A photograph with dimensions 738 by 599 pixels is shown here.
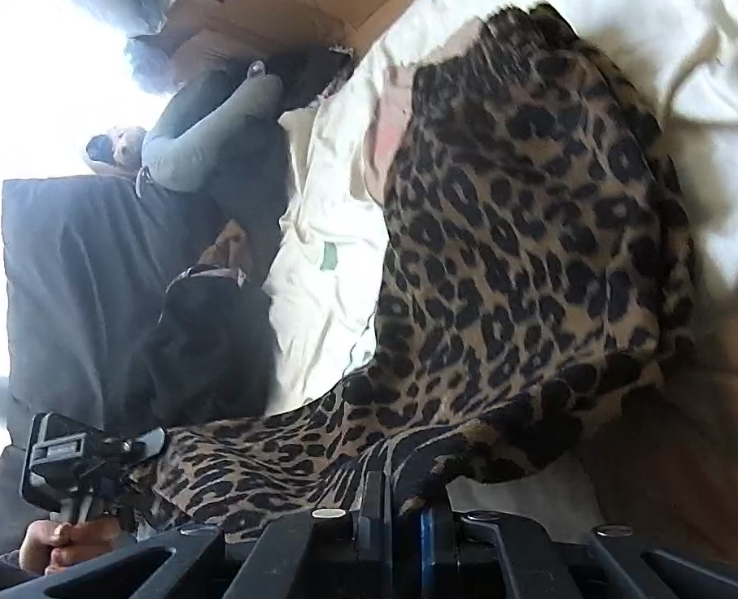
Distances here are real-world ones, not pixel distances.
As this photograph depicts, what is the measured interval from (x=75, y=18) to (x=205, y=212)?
0.41 m

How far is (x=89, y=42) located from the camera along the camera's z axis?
36.17 inches

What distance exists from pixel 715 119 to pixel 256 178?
2.285 ft

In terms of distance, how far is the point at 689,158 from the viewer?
233 millimetres

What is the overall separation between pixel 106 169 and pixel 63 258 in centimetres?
19.3

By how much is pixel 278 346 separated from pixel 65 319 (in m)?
0.47

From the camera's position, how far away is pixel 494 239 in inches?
12.06

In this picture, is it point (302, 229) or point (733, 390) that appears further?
point (302, 229)

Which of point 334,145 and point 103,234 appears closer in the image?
point 334,145

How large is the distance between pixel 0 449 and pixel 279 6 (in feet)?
3.03

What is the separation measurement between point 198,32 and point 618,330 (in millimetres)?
935

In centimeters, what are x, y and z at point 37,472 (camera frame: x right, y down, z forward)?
(-29.3, 14.5, 46.2)

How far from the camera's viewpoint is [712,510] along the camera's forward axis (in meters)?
0.17

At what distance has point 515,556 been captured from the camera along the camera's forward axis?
3.08 inches

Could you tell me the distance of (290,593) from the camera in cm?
6.9

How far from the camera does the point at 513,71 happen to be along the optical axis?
305mm

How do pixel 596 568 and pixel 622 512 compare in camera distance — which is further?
pixel 622 512

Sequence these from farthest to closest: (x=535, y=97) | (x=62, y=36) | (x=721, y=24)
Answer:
(x=62, y=36) → (x=535, y=97) → (x=721, y=24)

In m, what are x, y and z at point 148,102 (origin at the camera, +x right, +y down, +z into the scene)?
(-0.419, -0.375, 1.064)

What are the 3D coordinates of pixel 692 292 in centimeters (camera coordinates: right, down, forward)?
(12.2, -0.4, 20.9)

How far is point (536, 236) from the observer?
0.28 meters

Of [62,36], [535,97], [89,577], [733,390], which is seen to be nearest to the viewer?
[89,577]

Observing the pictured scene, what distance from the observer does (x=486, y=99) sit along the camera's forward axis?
0.32 metres
